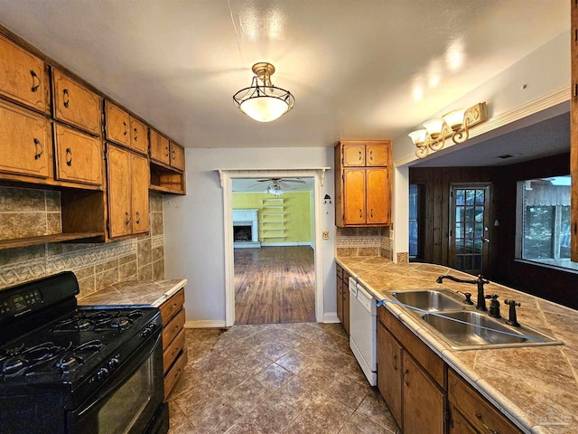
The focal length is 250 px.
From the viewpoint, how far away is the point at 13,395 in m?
1.03

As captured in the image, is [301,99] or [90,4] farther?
[301,99]

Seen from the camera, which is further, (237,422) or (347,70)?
(237,422)

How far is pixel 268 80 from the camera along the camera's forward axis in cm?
157

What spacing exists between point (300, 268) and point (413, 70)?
5878mm

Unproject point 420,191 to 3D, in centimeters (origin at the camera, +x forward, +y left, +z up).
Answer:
(465, -241, 47)

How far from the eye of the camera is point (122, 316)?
5.44 feet

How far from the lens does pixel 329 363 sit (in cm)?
255

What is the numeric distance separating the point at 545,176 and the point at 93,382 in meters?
5.84

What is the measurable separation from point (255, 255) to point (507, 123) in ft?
26.3

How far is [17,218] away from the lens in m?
1.58

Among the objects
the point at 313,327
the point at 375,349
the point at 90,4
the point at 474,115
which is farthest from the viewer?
the point at 313,327

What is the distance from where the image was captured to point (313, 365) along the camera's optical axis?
2.53 m

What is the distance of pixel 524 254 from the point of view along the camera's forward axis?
4480 mm

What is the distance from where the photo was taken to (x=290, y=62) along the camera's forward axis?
4.75 feet

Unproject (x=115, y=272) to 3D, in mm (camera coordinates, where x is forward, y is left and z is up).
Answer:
(2451, 1680, -537)

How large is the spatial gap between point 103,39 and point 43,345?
61.5 inches

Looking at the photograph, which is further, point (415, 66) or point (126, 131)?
point (126, 131)

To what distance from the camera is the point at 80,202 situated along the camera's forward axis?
6.16ft

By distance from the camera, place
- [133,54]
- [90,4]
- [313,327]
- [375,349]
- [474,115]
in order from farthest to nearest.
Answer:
[313,327], [375,349], [474,115], [133,54], [90,4]

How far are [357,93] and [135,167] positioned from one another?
6.44ft

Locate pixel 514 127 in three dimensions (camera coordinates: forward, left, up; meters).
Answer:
(1.61, -1.43, 0.57)

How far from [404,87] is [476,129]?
59 centimetres
